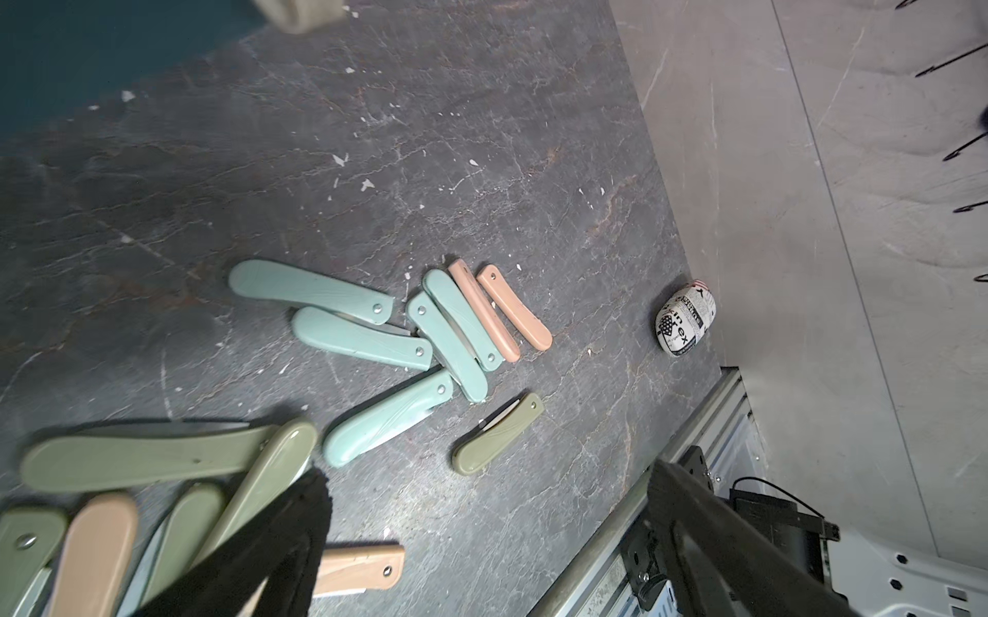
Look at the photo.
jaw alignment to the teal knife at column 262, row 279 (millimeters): 141 left, 1 up
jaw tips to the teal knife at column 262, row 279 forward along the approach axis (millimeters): 130
